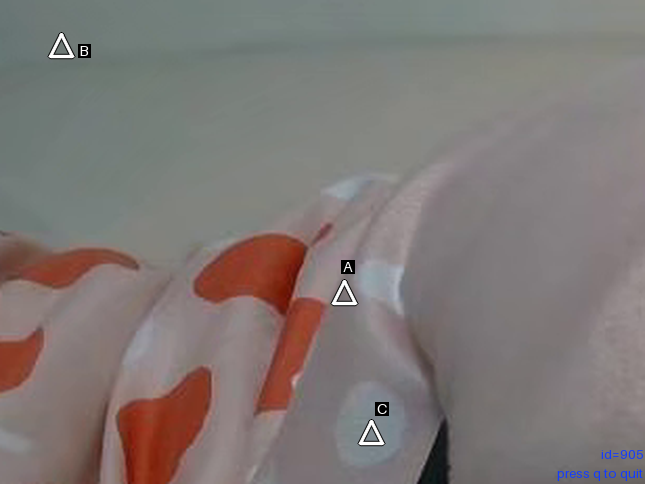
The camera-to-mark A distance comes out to 0.120 m.
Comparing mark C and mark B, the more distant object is mark B.
